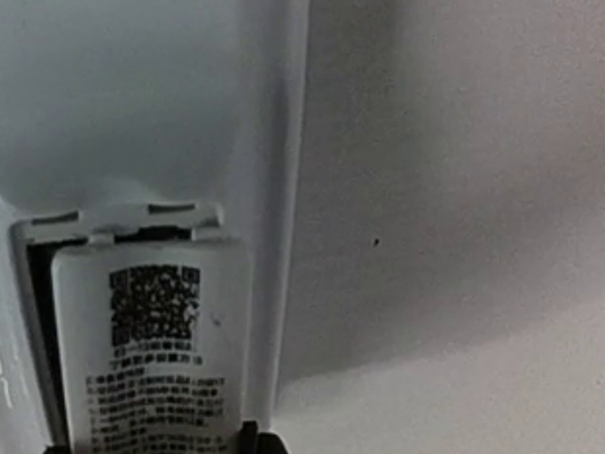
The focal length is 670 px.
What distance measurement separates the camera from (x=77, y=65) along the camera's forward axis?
0.065m

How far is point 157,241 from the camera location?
7.7 cm

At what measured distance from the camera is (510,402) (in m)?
0.166

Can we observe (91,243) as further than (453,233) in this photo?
No

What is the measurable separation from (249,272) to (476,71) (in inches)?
1.95

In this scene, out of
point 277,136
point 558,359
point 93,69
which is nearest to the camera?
point 93,69

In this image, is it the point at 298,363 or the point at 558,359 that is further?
the point at 558,359

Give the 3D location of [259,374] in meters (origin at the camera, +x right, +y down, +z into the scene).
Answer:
(-0.007, 0.028, 0.124)

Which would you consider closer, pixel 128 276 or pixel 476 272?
pixel 128 276

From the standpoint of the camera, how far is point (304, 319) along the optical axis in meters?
0.124

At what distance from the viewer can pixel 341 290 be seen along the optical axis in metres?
0.122

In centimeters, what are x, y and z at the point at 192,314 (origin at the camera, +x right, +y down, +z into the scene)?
(-1.3, 1.1, 8.1)

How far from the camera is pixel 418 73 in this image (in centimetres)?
10.0

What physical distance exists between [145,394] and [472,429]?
4.38 inches

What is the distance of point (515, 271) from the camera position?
13.4cm

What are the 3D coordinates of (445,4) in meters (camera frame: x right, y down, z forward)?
(0.022, -0.032, 0.094)

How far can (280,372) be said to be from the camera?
13.1 centimetres

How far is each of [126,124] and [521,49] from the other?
0.066m

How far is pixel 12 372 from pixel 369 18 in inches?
3.32

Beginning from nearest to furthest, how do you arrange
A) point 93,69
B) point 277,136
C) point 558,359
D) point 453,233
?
point 93,69 < point 277,136 < point 453,233 < point 558,359

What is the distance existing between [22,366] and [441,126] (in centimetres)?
7.8

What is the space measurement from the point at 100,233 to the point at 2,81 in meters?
0.021

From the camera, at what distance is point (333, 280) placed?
12.0cm
